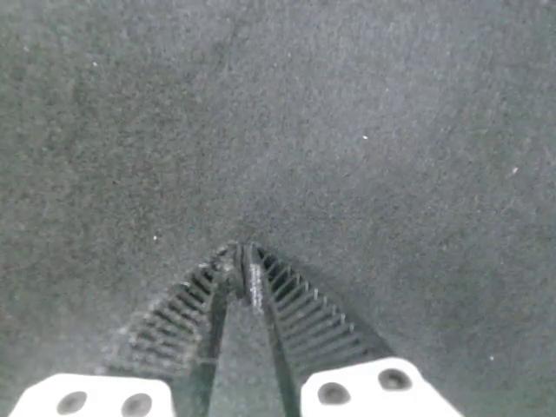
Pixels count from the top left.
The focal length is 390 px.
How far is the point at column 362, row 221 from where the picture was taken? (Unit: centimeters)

I'd estimate 12.4 centimeters.

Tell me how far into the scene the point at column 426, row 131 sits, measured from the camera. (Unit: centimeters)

About 11.9 centimeters from the camera.

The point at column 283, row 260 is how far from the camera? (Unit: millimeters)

About 125 millimeters.

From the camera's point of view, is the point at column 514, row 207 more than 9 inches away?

no

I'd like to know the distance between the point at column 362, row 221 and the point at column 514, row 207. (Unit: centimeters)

approx 4.9 centimeters

